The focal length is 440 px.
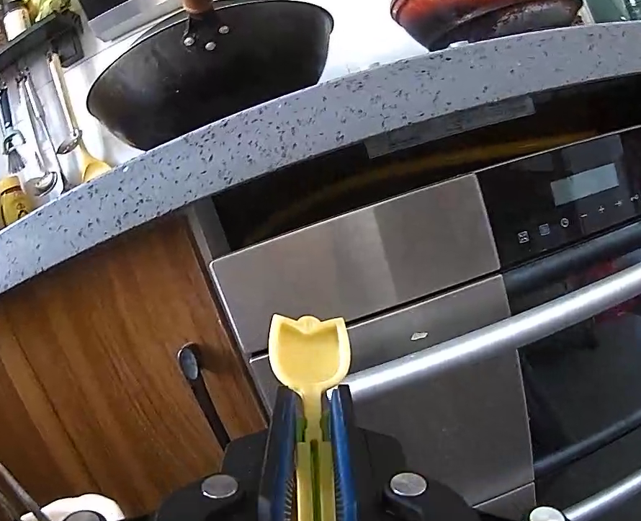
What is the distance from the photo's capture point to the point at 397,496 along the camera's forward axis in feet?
0.239

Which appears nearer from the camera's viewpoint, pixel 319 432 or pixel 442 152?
pixel 319 432

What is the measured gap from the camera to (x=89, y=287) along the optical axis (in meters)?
0.306

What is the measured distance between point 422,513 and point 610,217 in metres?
0.335

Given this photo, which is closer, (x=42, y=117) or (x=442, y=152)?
(x=442, y=152)

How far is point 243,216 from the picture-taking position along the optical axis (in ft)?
1.064

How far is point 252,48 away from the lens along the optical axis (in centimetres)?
44.9

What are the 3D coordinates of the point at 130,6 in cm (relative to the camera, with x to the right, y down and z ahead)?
(-37.7, -52.0, 73.1)

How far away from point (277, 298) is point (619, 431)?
1.163 feet

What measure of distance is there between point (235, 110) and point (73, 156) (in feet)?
1.662

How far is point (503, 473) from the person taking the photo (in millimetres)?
340

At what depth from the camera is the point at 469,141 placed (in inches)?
15.90

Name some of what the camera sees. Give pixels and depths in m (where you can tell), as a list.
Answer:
- cream pot (62, 509)
- steel oven (567, 326)
- yellow plastic utensil (311, 359): 0.133 m

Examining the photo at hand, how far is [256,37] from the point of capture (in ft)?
1.452

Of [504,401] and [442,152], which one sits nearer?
[504,401]

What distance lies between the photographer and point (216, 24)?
0.410 meters

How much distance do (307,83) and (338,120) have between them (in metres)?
0.330

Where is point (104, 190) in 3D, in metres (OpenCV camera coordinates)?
(-0.142, -0.048, 0.267)
